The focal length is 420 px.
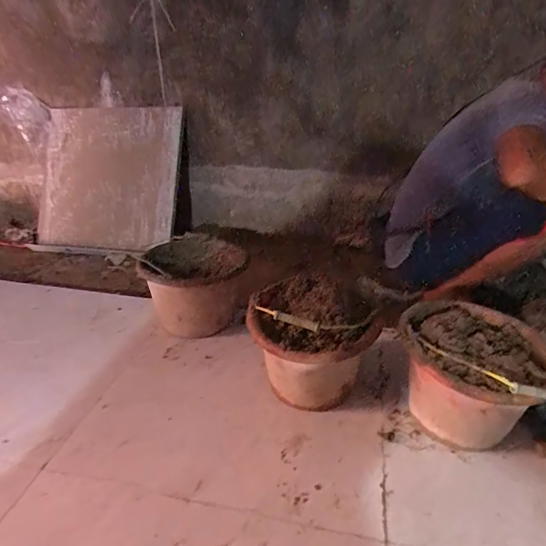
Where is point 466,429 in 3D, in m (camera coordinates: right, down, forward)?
(0.336, 0.272, 0.721)

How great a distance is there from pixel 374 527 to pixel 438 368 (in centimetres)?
26.4

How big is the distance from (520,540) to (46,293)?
1296 mm

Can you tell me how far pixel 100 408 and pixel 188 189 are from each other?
2.817ft

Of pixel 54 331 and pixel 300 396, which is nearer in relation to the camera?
pixel 300 396

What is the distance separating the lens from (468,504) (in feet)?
2.18

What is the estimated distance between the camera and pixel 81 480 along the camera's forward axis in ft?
2.32

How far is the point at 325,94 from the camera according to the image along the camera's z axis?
4.103 feet

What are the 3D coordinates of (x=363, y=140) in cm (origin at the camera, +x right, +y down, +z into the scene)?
(29.7, -43.6, 137.0)

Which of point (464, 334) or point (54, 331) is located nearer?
point (464, 334)

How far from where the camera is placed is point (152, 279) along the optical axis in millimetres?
999

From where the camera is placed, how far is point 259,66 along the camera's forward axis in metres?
1.17

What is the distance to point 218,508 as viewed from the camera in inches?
26.21

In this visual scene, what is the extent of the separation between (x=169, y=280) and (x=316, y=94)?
71.8 centimetres

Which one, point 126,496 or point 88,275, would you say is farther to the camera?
point 88,275

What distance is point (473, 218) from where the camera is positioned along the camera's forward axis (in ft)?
3.52

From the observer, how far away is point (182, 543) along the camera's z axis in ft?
2.05

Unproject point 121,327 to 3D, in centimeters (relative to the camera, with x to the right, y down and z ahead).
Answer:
(-39.4, 14.0, 107.8)

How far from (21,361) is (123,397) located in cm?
30.8

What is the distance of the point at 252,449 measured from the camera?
0.76 metres

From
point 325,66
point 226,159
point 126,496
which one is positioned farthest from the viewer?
point 226,159

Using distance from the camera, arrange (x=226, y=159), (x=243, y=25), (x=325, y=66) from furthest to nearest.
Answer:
(x=226, y=159)
(x=325, y=66)
(x=243, y=25)

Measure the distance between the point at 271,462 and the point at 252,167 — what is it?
1056mm
